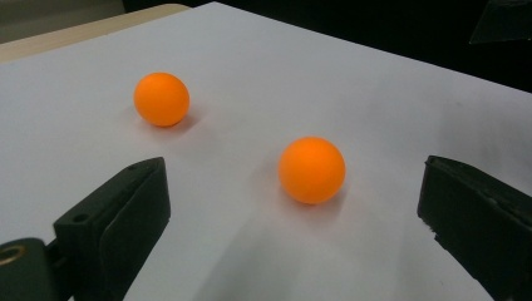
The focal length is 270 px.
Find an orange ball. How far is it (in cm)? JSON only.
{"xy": [311, 162], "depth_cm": 14.9}
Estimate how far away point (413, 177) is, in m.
0.198
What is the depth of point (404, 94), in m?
0.287
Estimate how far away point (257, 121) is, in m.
0.231
